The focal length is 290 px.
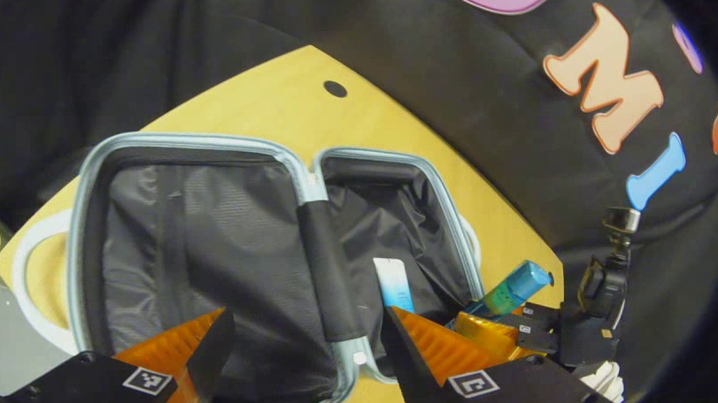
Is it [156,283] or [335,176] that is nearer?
[156,283]

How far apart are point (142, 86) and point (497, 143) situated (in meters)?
0.99

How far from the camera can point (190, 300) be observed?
0.19 meters

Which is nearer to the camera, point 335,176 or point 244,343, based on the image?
point 244,343

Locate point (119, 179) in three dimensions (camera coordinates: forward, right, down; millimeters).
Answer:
(203, -230, -24)

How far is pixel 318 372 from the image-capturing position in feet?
0.72

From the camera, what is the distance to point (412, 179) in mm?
458

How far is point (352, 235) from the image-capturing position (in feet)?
1.21

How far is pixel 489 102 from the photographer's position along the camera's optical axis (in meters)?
0.56

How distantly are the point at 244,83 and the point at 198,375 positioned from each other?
0.49 m

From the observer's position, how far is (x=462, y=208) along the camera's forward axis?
600 millimetres

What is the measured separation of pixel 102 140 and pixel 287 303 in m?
0.86

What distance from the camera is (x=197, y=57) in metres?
0.62

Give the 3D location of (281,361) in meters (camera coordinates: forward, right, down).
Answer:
(0.208, -0.062, 0.162)

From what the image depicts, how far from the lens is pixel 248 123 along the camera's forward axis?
39.0 cm

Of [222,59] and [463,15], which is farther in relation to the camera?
[222,59]

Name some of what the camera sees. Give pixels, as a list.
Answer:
- blue bottle [511, 289]

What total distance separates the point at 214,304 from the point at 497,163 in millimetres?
708
